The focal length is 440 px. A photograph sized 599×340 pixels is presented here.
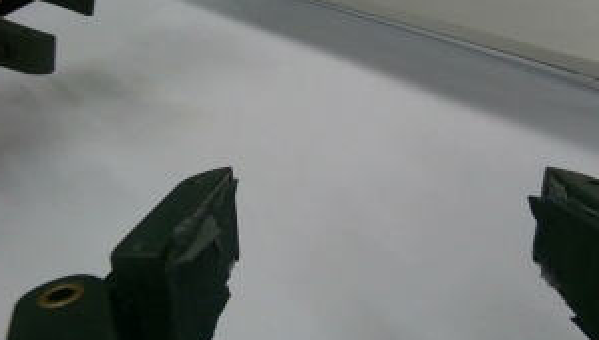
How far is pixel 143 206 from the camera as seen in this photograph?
24.7 centimetres

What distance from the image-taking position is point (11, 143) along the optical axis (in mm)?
319

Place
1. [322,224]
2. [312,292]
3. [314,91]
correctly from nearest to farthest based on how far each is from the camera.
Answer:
[312,292], [322,224], [314,91]

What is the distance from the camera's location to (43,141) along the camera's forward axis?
312mm

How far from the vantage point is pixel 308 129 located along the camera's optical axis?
250 mm

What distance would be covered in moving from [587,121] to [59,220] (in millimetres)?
285

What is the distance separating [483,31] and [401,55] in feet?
0.169

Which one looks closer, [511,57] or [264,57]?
[511,57]

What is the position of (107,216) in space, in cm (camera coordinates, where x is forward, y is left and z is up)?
(25.0, 10.4, -2.5)

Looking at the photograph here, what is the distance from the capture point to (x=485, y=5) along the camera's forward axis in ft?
0.861

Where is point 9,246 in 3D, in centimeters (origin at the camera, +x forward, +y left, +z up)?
(25.5, 15.7, -4.2)

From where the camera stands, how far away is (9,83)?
1.230 feet

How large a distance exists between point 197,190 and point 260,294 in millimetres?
111

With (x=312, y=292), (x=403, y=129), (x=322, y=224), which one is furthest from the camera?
(x=403, y=129)

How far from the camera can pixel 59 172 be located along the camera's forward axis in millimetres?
287

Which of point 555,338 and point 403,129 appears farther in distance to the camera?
point 403,129

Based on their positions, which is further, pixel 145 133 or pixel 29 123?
pixel 29 123

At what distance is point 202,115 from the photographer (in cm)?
28.6

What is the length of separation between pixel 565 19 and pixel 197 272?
25.0cm

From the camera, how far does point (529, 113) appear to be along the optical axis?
21.3cm

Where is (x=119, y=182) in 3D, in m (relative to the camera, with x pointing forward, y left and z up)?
(0.265, 0.103, -0.007)

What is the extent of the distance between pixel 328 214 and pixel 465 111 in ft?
0.305

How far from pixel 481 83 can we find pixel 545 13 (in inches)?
2.39
